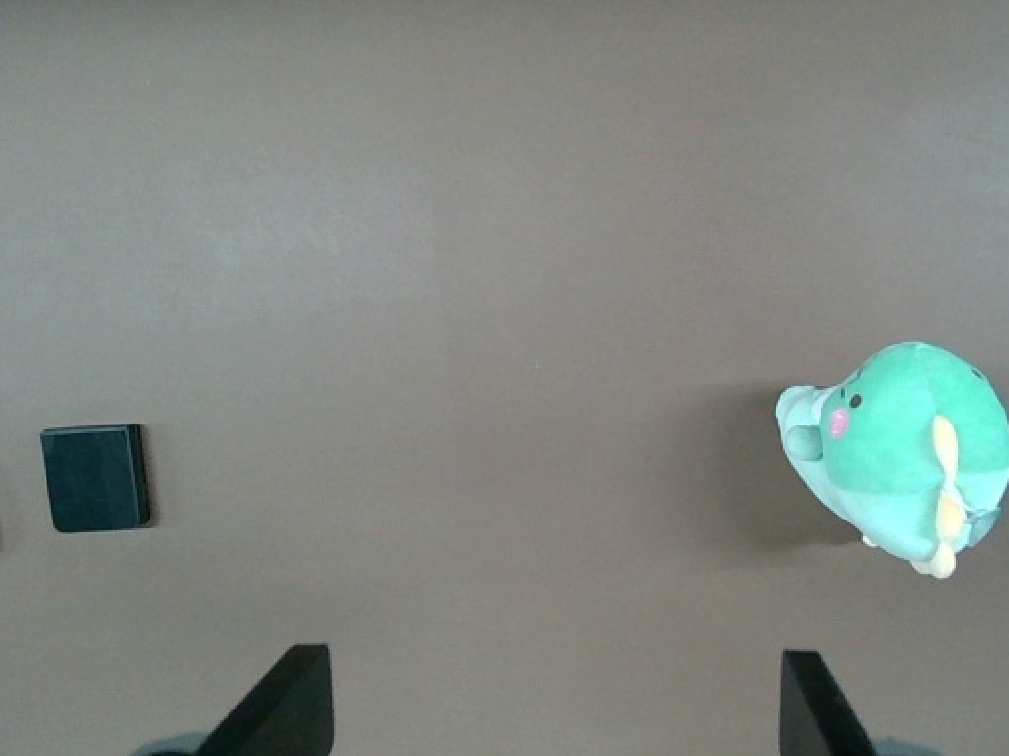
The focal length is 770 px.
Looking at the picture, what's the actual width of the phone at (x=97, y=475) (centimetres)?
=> The phone at (x=97, y=475): about 7.7 cm.
